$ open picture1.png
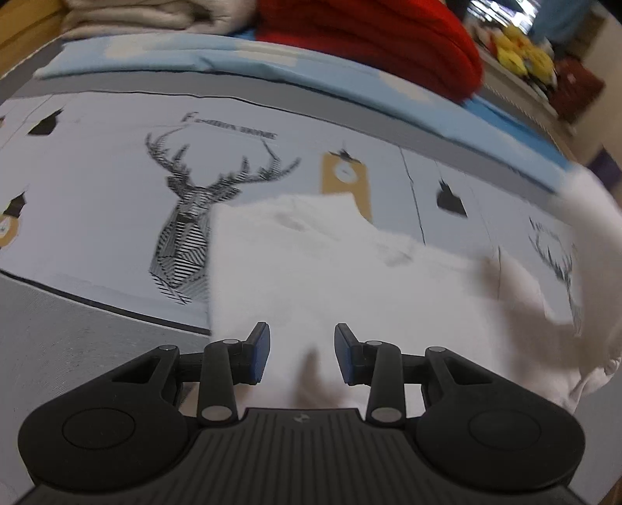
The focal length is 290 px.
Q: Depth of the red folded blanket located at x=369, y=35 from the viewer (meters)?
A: 0.478
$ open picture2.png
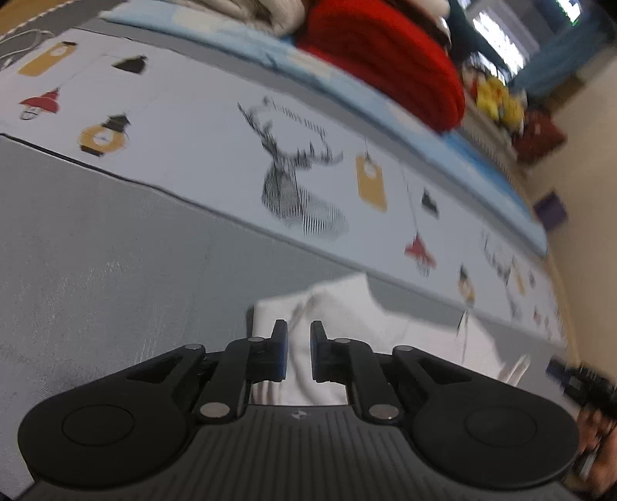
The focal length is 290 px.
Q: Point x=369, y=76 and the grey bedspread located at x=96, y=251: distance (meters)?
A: 0.773
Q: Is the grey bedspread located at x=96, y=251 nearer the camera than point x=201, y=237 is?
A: Yep
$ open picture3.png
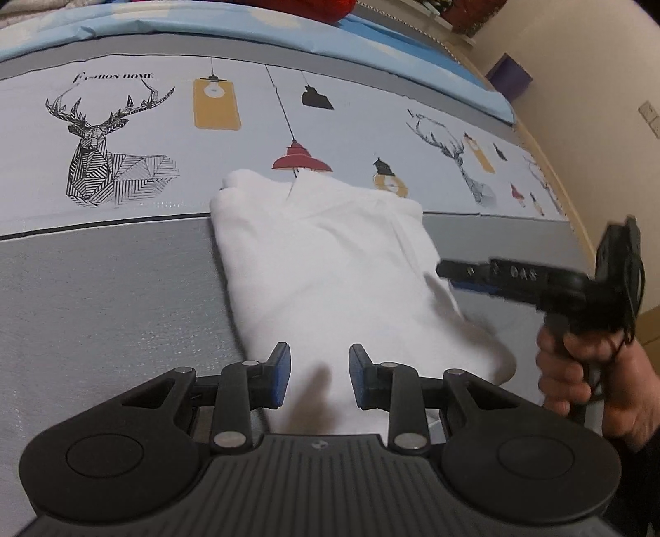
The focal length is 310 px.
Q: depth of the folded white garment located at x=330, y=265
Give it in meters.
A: 0.283
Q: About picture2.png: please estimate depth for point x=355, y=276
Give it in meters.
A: 0.335
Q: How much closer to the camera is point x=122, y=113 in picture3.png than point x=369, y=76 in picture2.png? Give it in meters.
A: 0.394
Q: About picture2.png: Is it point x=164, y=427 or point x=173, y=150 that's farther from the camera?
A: point x=173, y=150
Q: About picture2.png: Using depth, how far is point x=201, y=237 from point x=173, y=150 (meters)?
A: 0.119
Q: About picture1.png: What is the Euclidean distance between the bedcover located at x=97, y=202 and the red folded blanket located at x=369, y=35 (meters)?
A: 0.606
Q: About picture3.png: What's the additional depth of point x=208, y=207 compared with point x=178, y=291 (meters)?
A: 0.044
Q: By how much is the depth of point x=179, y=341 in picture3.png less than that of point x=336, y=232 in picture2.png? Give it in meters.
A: 0.142
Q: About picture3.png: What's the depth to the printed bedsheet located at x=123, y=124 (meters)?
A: 0.270
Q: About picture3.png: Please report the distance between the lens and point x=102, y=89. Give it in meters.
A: 0.272
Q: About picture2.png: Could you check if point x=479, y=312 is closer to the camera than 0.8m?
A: Yep
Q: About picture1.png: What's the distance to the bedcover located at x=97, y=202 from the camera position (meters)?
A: 0.235
